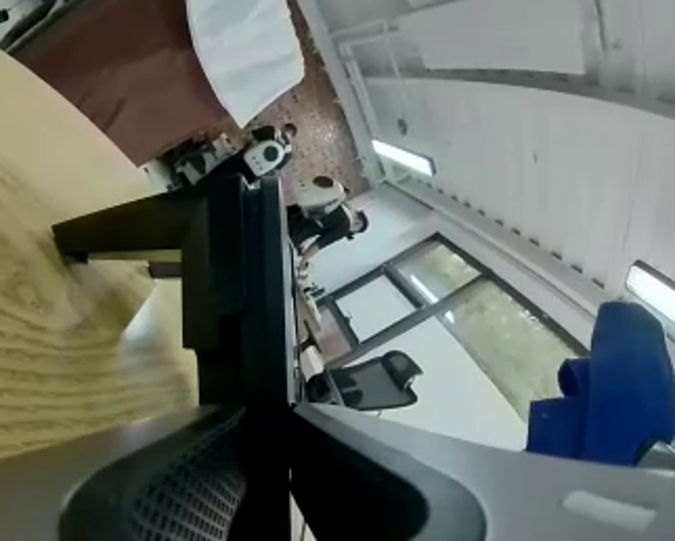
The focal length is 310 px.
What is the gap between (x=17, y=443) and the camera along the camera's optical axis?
5.7 centimetres

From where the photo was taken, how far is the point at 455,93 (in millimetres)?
2815

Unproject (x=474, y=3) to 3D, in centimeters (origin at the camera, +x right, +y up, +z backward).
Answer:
(96.8, 165.7, -162.5)

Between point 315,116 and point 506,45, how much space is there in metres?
2.90

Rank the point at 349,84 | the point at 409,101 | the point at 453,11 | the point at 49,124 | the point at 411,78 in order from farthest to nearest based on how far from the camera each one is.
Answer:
1. the point at 349,84
2. the point at 409,101
3. the point at 411,78
4. the point at 453,11
5. the point at 49,124

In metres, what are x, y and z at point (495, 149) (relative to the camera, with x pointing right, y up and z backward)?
(1.529, 1.102, -2.838)

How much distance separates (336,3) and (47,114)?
4416mm

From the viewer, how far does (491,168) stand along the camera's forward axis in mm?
3049

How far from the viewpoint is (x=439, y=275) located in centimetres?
378.2

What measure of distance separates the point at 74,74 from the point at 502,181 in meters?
3.39

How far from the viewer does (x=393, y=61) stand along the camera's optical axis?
9.959ft

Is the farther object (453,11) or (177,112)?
(453,11)

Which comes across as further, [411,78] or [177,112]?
[411,78]

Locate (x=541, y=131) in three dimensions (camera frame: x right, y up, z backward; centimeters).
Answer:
(163.7, 104.0, -223.3)

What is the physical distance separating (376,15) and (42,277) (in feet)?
12.94

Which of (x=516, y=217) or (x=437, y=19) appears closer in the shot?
(x=437, y=19)

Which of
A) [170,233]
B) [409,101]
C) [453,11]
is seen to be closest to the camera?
[170,233]

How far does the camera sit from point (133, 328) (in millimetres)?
148

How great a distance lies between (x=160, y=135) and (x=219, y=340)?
2.556 feet

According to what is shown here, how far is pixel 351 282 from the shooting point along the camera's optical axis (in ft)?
13.36

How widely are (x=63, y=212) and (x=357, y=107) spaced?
4.67 meters

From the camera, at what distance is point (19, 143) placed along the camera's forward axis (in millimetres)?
103

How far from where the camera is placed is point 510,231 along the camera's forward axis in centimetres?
327.0
